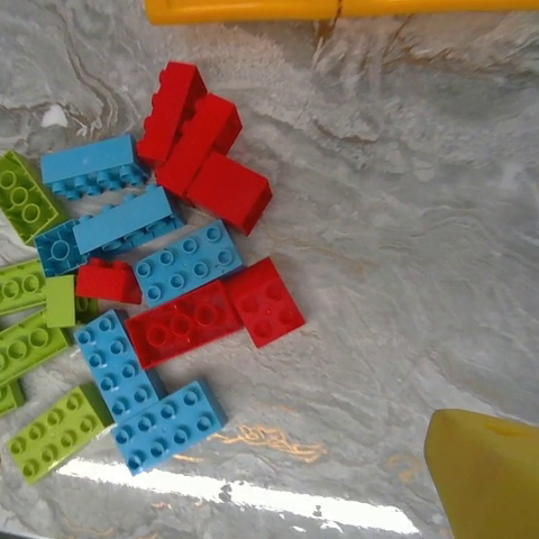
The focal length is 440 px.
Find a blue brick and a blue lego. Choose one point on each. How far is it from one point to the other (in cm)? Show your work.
Blue brick: at (166, 429), depth: about 25.7 cm
Blue lego: at (194, 261), depth: about 26.6 cm
Offset in the image plane: about 10.1 cm
Depth offset = 26.6 - 25.7 = 0.9 cm
Straight-line distance = sqrt(offset in the image plane^2 + depth offset^2) = sqrt(10.1^2 + 0.9^2) = 10.1 cm
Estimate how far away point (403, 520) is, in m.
0.241
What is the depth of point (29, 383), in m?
0.302
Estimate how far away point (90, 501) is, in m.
0.282
